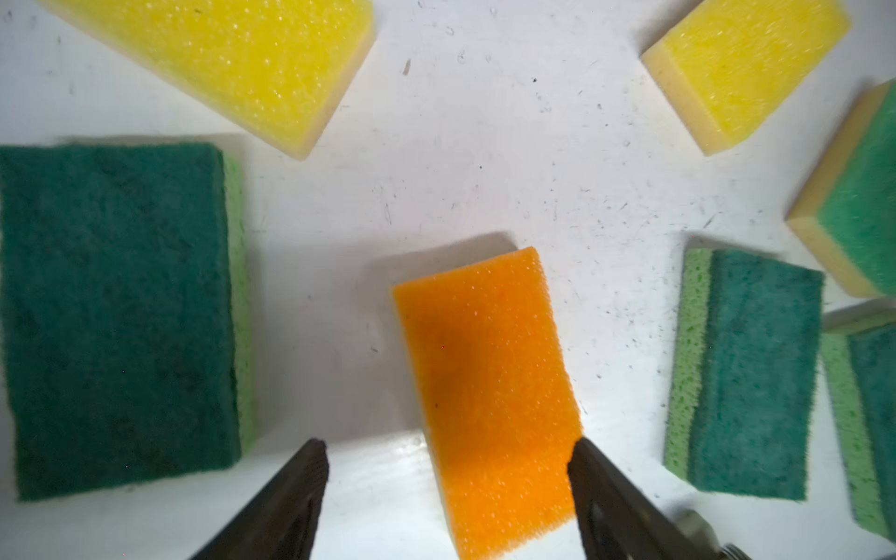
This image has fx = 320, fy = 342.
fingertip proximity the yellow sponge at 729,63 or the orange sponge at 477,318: the orange sponge
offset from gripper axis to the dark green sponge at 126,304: 11.3 centimeters left / 2.8 centimeters up
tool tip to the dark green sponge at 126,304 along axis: 3.6 centimeters
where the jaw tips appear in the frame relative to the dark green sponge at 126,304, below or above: below
